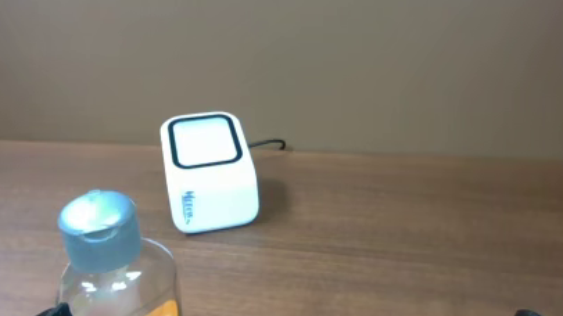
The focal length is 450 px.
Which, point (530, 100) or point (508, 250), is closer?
point (508, 250)

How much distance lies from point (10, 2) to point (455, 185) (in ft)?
2.096

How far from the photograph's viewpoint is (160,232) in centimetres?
46.7

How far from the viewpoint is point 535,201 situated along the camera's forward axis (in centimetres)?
49.8

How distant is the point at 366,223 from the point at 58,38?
19.49 inches

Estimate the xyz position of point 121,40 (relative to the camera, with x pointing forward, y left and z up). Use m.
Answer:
(0.622, 0.219, 0.160)

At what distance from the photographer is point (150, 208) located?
50.9cm

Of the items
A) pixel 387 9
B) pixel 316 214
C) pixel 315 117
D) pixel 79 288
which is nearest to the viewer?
pixel 79 288

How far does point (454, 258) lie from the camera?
41.0cm

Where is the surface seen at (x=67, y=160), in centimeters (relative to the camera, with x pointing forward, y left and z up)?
(64.2, 30.3, -0.3)

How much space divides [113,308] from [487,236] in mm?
368

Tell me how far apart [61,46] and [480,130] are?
0.588 metres

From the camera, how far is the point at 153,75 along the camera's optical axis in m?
0.636

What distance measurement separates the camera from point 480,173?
561 mm

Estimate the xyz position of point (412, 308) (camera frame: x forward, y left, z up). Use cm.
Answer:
(35.5, -10.5, -12.0)

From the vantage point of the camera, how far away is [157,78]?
0.637m

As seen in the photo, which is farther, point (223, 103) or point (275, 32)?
point (223, 103)

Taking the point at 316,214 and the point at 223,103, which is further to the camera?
the point at 223,103

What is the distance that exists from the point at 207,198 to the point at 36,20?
0.397 meters

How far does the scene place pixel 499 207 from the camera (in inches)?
19.21

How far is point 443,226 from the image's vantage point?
18.02 inches

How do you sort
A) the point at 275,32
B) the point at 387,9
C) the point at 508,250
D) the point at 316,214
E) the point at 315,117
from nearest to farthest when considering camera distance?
the point at 508,250 → the point at 316,214 → the point at 387,9 → the point at 275,32 → the point at 315,117

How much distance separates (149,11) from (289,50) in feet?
0.630
